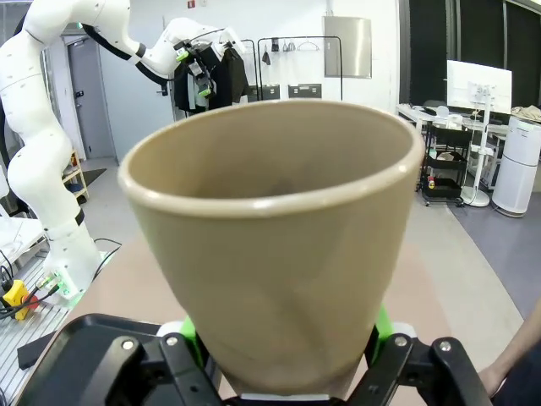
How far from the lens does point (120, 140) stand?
3825 mm

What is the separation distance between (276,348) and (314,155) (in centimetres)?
6.9

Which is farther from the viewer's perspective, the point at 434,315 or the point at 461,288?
the point at 461,288

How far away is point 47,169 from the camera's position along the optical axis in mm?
492

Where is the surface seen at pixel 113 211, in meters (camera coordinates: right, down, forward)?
(-1.574, -0.013, 2.743)

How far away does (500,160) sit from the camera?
241.9cm

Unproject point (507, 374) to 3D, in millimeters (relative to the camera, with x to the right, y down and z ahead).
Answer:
(416, 285, 361)

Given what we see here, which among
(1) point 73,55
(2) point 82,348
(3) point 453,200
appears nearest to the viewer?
(2) point 82,348

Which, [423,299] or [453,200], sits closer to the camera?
[423,299]

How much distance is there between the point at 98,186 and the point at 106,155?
4.456 ft

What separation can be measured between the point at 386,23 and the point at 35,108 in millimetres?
4015

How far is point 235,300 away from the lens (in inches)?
2.58

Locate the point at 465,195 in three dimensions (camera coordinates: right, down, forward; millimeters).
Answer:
(1832, -164, 2473)

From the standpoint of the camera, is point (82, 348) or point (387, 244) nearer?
point (387, 244)

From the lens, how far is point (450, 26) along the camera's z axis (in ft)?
10.211

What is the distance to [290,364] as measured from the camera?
0.083 meters

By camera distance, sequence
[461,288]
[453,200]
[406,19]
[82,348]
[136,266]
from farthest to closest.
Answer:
[406,19]
[453,200]
[461,288]
[136,266]
[82,348]

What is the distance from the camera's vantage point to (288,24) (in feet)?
10.769

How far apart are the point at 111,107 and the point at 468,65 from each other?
165.88 inches

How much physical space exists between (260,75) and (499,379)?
3.819 meters

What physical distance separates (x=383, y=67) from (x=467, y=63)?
1572mm

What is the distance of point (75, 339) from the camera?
1.196ft

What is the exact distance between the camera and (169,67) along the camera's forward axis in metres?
0.756
